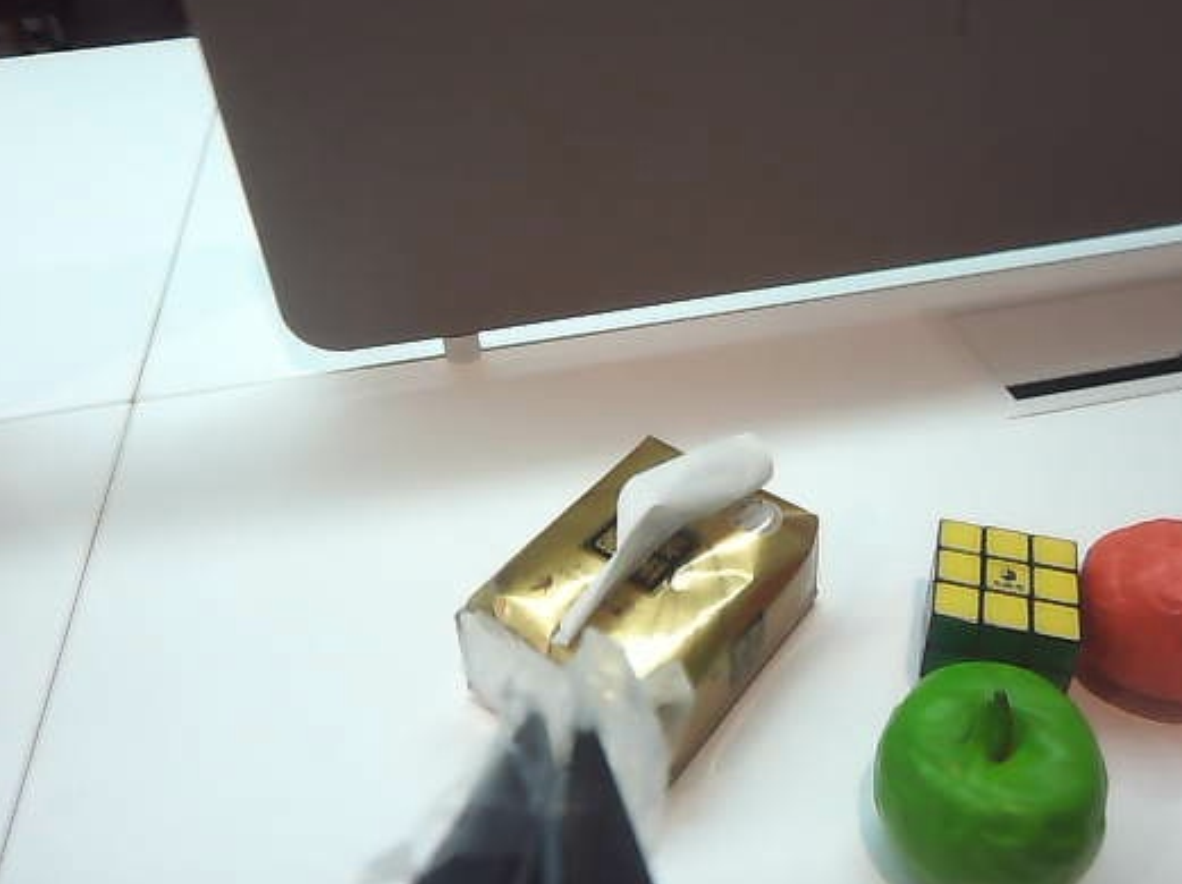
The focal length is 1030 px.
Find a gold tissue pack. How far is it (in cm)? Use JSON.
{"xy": [718, 595], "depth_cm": 42.3}
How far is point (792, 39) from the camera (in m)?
0.58
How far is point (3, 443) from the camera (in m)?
0.61
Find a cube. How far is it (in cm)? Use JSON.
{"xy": [1006, 583], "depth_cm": 42.4}
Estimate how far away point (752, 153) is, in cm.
62.1
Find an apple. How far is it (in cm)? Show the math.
Location: (990, 780)
Edges: (874, 775), (1105, 775)
Span in pixels = 1105 − 874 = 231 px
Actual span ≈ 7.6 cm
Depth = focal length × actual span / span in pixels = 1030 × 7.6 / 231 = 33.9 cm
